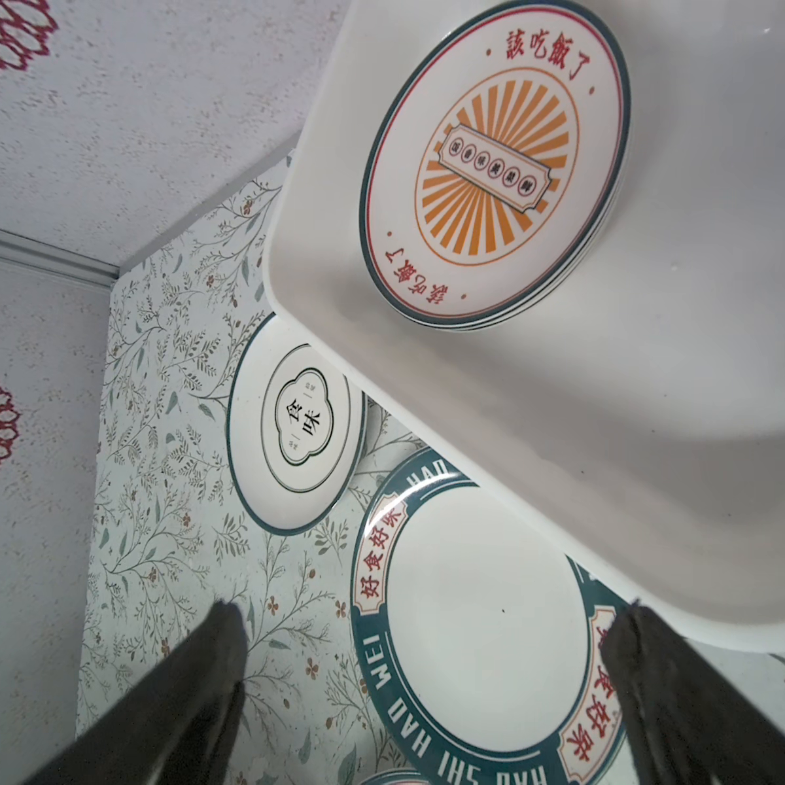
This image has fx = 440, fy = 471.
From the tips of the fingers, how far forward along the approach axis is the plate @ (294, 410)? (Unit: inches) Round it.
11 inches.
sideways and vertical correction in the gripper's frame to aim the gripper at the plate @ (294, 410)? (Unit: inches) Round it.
5 inches to the left / 4 inches down.
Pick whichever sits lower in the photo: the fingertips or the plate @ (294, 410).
The fingertips.
